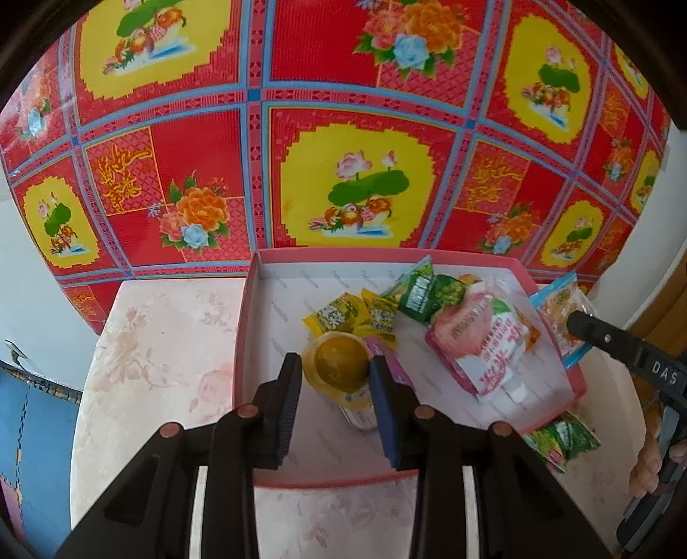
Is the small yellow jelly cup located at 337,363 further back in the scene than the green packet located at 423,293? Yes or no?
no
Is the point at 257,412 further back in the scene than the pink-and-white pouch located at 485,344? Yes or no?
no
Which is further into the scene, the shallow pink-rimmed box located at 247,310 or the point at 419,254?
the point at 419,254
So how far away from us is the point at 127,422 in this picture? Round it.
approx. 12 cm
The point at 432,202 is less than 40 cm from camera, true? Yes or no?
yes
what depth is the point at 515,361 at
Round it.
approx. 17 cm
